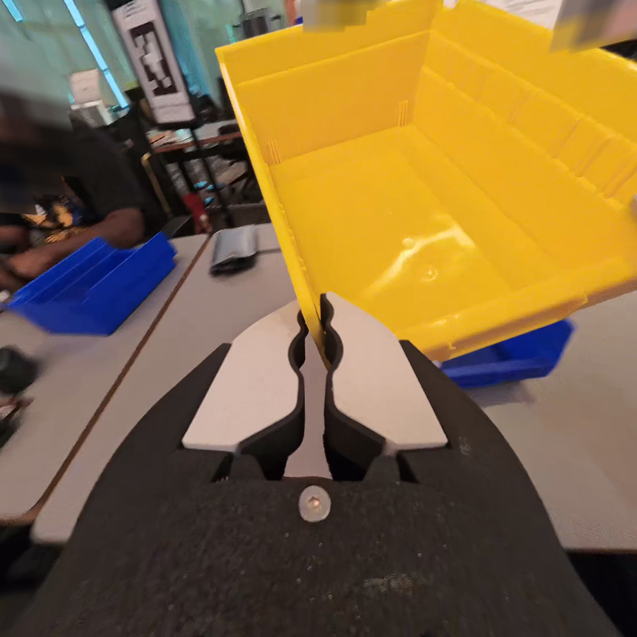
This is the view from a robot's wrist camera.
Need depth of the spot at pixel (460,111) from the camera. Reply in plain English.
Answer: Looks like 0.250 m.
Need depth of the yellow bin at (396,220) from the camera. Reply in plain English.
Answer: Looks like 0.249 m.
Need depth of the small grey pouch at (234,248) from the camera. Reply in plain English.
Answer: Looks like 0.684 m.
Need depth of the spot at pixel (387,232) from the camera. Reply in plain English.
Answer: Looks like 0.244 m.
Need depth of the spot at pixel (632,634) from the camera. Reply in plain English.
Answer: Looks like 0.279 m.
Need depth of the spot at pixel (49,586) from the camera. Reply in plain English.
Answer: Looks like 0.043 m.
